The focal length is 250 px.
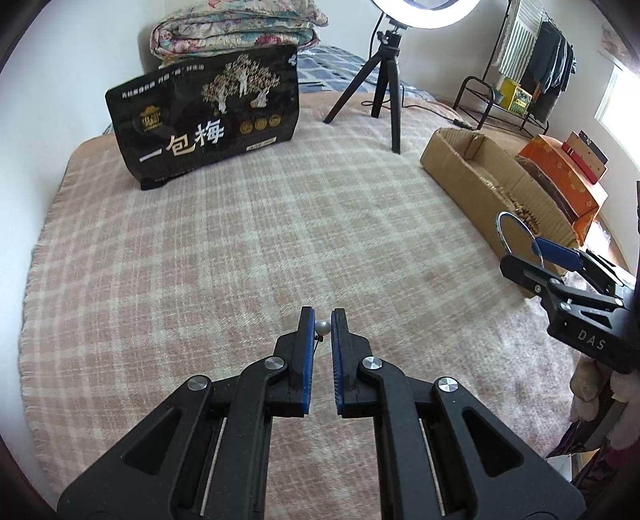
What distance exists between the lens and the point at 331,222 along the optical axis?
0.252m

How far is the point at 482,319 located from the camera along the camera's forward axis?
0.674ft

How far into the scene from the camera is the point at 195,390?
0.203 feet

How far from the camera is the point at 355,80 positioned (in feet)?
1.073

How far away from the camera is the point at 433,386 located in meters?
0.068

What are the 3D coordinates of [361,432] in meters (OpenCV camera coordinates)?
(0.030, 0.133, 0.145)

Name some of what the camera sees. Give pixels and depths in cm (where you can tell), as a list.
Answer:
- black tripod [383, 83]
- bangle [505, 223]
- small pearl earring [322, 327]: 11.6 cm
- orange box [564, 176]
- black snack bag [204, 119]: 23.9 cm

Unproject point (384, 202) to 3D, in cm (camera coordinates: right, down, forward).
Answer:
(7.5, -5.9, 28.1)

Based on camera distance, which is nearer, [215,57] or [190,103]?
[215,57]

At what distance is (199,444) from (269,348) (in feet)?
0.424

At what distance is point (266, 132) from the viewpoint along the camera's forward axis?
11.75 inches

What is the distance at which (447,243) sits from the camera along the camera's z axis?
10.10 inches

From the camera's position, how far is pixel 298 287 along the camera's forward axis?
8.11 inches

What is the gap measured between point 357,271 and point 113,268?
0.808ft

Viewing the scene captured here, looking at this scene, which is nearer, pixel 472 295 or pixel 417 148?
pixel 472 295

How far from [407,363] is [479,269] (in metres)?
0.146

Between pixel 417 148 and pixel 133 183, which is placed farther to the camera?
pixel 417 148

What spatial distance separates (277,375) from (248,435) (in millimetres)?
27
